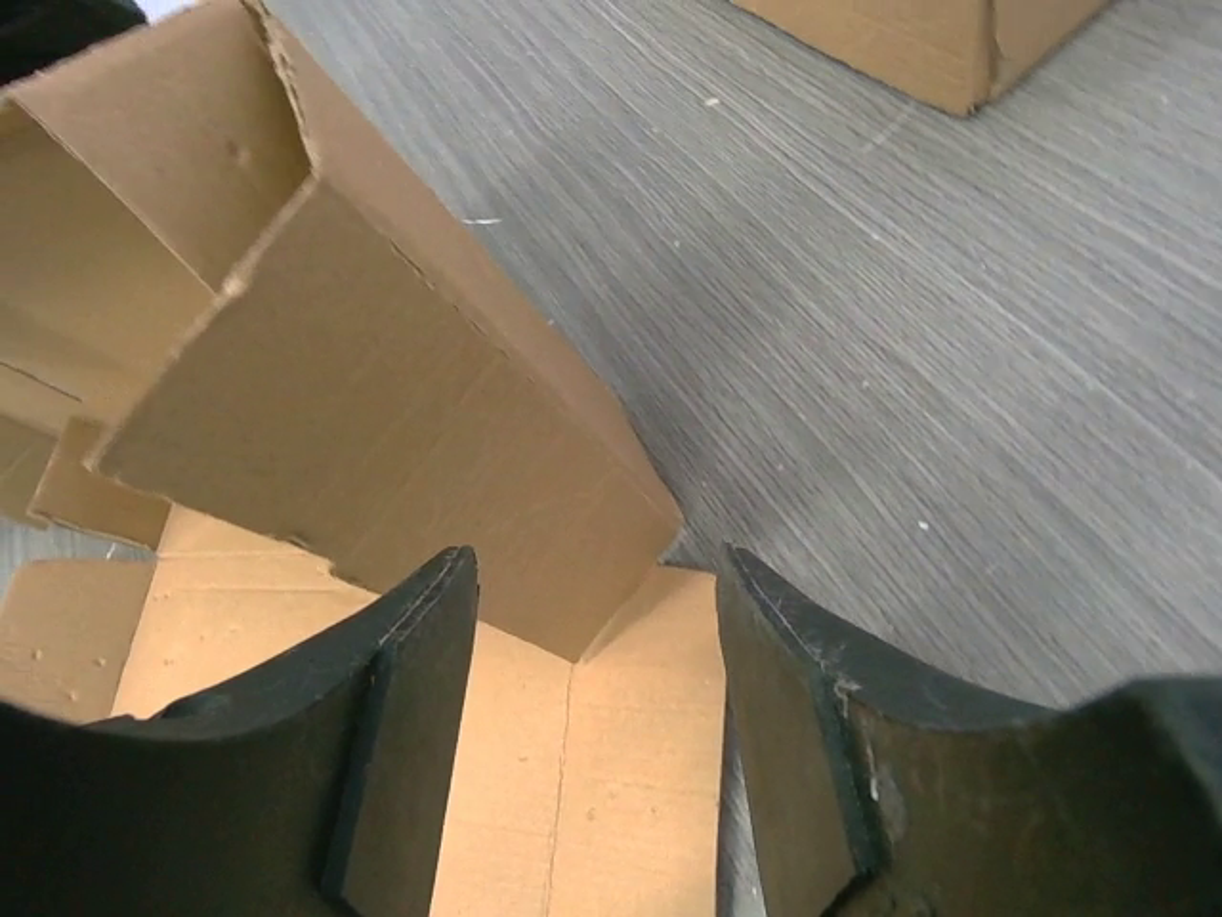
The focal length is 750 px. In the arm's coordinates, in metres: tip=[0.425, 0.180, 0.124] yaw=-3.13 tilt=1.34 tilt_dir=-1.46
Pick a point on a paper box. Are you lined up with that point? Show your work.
Paper box: at (256, 335)
Spot straight below the gripper: (721, 659)
Offset right in the image ≈ -0.038 m
Offset up in the image ≈ 0.026 m
Image right, in the arm's axes = (cos(yaw), sin(yaw)) = (cos(-3.13), sin(-3.13)) = (-1.000, -0.012)
Image up, in the arm's axes = (-sin(yaw), cos(yaw)) = (0.012, -1.000)
Move = offset right · image right + offset up · image up = -0.038 · (-1.000, -0.012) + 0.026 · (0.012, -1.000) = (0.038, -0.026) m
Target = tip + move = (0.425, 0.180) + (0.038, -0.026) = (0.463, 0.154) m
Length of the move = √(0.038² + (-0.026)²) = 0.046 m
Lined up (within 0.02 m)? 0.046 ≥ 0.02, so no
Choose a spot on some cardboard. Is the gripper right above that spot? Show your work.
Cardboard: at (948, 52)
Spot straight below the gripper: (721, 659)
Offset right in the image ≈ 0.103 m
Offset up in the image ≈ 0.195 m
Image right, in the arm's axes = (cos(yaw), sin(yaw)) = (cos(-3.13), sin(-3.13)) = (-1.000, -0.012)
Image up, in the arm's axes = (-sin(yaw), cos(yaw)) = (0.012, -1.000)
Move = offset right · image right + offset up · image up = 0.103 · (-1.000, -0.012) + 0.195 · (0.012, -1.000) = (-0.101, -0.196) m
Target = tip + move = (0.425, 0.180) + (-0.101, -0.196) = (0.324, -0.016) m
Length of the move = √((-0.101)² + (-0.196)²) = 0.220 m
Lined up (within 0.02 m)? 0.220 ≥ 0.02, so no
